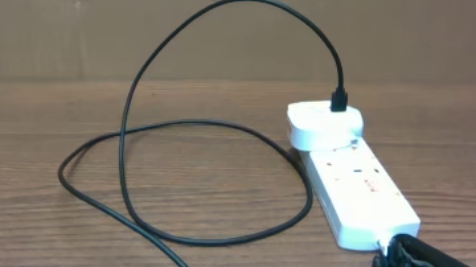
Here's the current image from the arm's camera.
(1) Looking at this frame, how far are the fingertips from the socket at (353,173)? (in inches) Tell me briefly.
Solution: Approximately 13.0 inches.
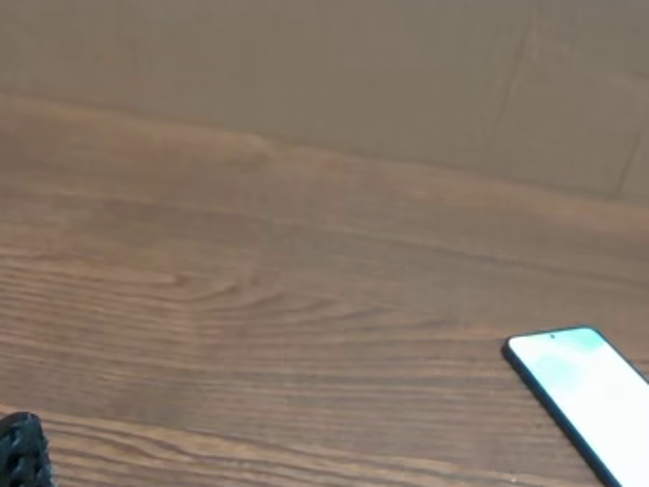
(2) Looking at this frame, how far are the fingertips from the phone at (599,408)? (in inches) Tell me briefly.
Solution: Approximately 11.8 inches.
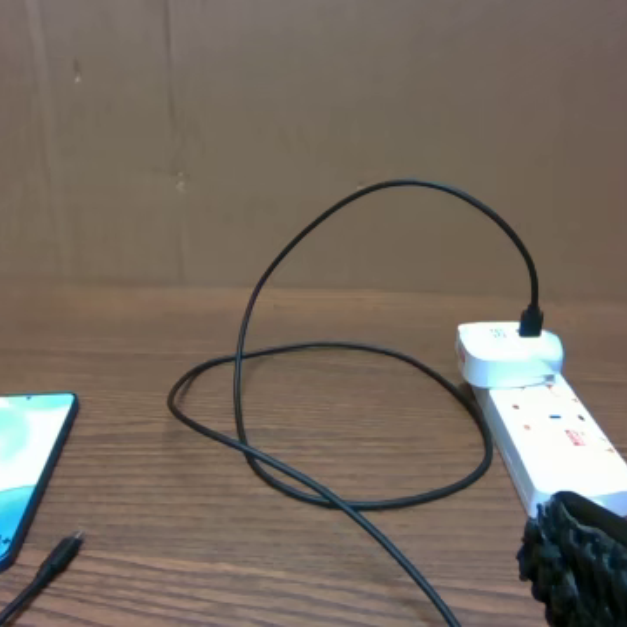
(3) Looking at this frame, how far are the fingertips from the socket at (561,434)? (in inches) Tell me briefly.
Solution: Approximately 12.6 inches.
